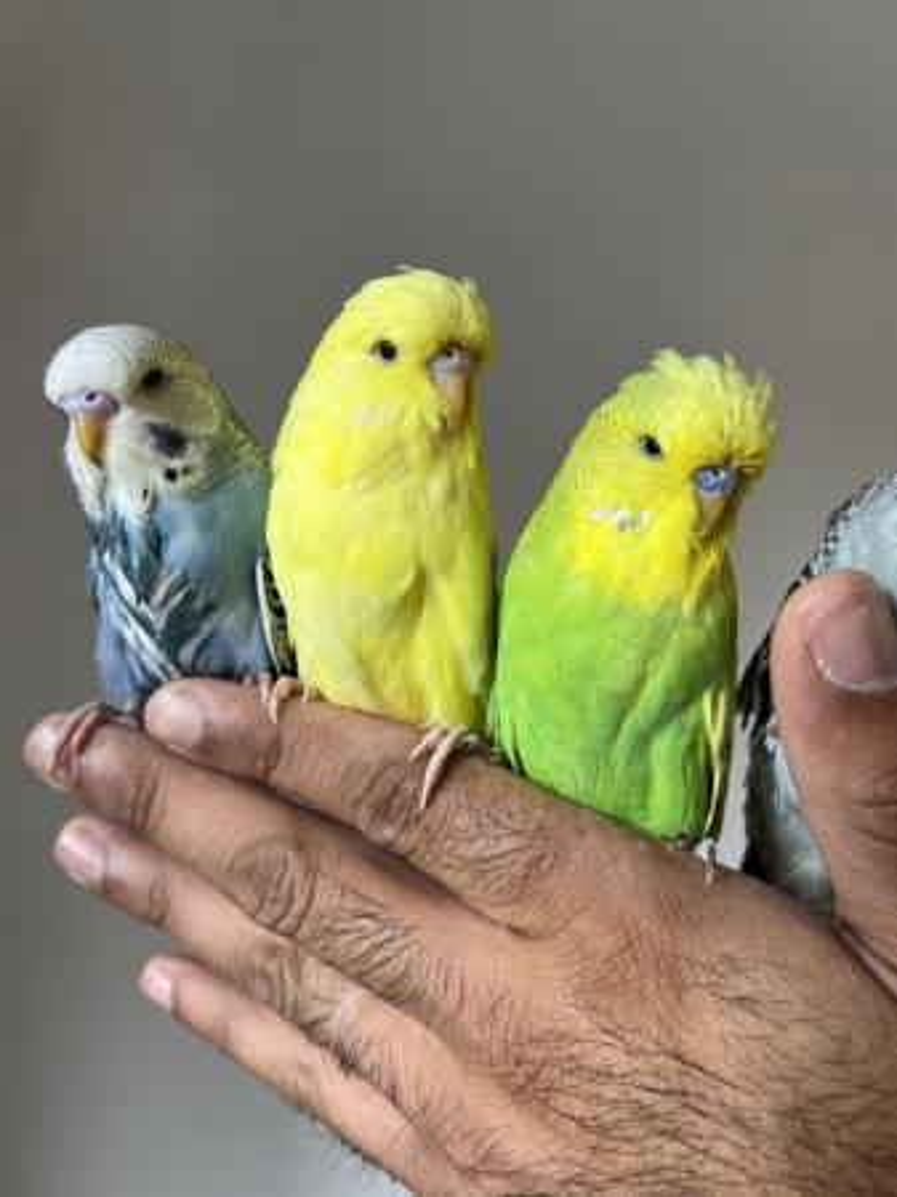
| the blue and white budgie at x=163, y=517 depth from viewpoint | 454mm. |
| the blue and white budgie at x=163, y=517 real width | 37mm. |
